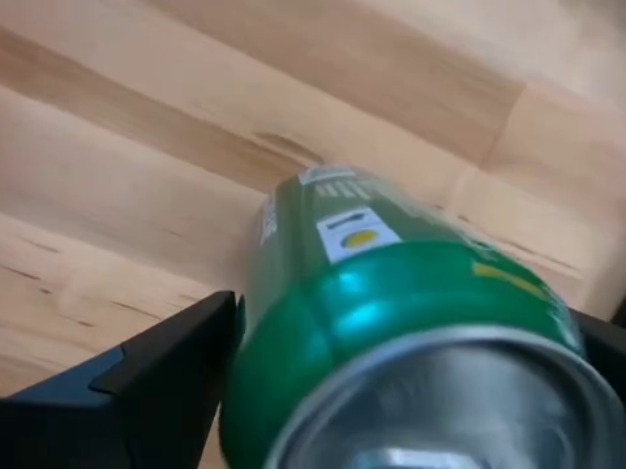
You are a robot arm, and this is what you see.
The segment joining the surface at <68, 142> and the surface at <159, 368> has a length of 120 millimetres.
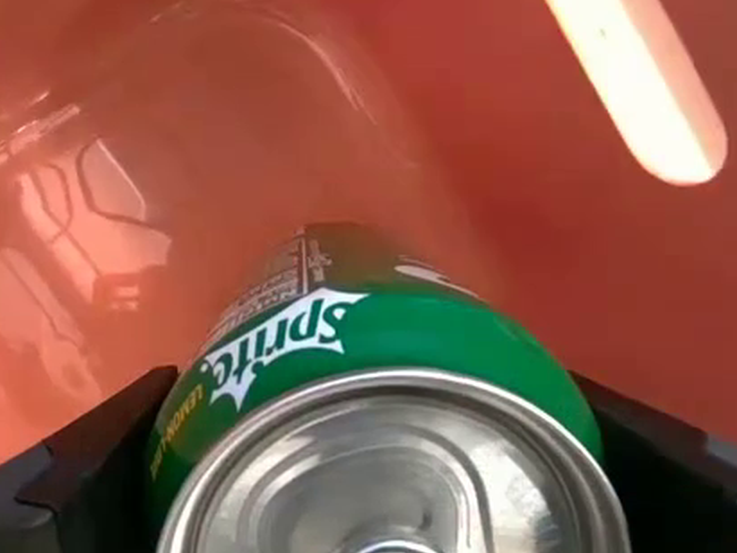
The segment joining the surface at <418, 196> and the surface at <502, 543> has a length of 133 millimetres.
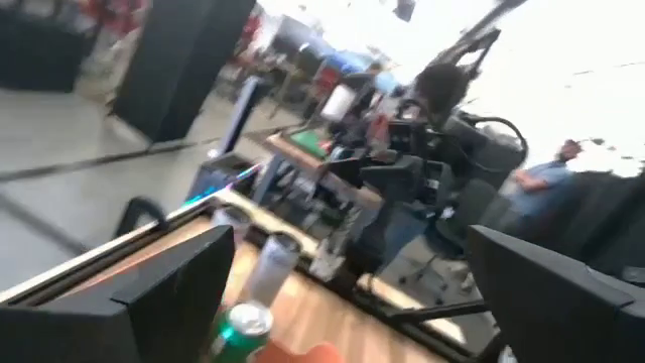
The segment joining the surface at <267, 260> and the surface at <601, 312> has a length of 477 millimetres.
